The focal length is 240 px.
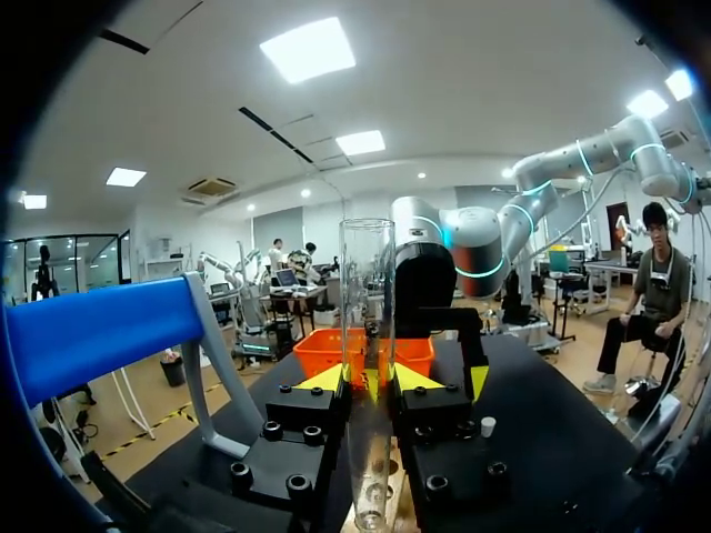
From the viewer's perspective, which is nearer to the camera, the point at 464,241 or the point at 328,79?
the point at 464,241

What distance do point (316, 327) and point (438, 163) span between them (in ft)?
11.275

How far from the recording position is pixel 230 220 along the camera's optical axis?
17.142 ft

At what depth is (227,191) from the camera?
3.622m

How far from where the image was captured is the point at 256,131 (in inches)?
82.33

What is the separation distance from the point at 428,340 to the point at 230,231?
19.904ft

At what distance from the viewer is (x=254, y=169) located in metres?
3.101

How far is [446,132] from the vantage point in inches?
103.14

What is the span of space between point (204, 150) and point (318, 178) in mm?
2087

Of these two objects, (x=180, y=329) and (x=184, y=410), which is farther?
(x=184, y=410)

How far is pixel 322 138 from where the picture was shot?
8.551ft

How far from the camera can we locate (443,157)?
10.963 ft

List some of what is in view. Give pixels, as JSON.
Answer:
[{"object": "tube", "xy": [367, 289]}]

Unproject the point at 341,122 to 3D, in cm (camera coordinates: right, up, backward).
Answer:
(-29.0, 180.2, -229.3)

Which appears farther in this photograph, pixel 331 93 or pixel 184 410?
pixel 331 93

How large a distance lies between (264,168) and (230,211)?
88.71 inches

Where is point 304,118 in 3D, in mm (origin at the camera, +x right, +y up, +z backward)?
(-670, 1739, -2070)

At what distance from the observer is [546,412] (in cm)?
25.2
